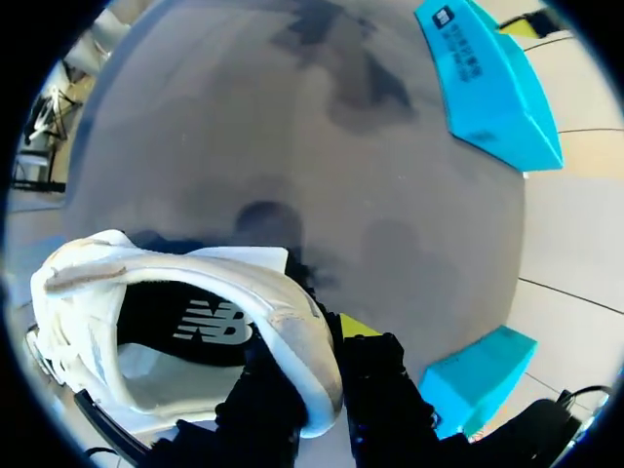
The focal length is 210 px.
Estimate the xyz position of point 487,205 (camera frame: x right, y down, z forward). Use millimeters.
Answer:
(290, -63, 283)

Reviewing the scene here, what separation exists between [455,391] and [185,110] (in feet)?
1.806

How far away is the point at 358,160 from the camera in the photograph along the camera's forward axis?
0.217m

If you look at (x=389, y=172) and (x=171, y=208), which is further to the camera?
(x=389, y=172)

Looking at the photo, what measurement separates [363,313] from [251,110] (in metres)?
0.274

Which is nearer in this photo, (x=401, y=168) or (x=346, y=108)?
(x=346, y=108)

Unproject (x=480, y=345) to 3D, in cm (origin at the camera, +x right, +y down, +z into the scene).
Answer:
(34.5, 23.6, 31.6)

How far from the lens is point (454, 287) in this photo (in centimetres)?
28.2

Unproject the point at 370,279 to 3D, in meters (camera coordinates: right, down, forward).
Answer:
(0.054, 0.047, 0.240)

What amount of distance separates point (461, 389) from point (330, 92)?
47.8 centimetres

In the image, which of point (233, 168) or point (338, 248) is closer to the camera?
point (233, 168)

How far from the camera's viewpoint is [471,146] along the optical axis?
25.9cm

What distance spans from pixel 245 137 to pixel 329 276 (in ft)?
0.580

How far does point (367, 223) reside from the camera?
229 millimetres

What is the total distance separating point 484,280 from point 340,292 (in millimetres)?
298

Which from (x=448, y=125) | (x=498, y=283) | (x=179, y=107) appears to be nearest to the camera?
(x=179, y=107)

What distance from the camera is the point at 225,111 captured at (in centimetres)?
17.4

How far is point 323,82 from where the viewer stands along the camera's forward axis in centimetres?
19.4

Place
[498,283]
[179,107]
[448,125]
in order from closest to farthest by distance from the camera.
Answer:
[179,107], [448,125], [498,283]

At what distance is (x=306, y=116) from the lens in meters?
0.196

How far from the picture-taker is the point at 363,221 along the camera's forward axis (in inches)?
8.95

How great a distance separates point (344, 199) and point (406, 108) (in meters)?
0.162

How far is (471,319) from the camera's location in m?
0.313
